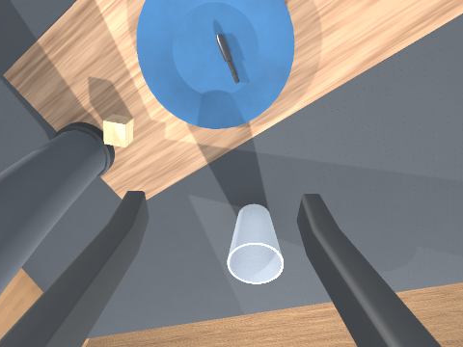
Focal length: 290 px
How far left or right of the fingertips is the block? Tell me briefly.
Approximately 5.9 inches to the left.
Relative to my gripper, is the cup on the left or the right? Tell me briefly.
Right, I think.
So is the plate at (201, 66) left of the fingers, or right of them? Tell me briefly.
It's left for the plate.
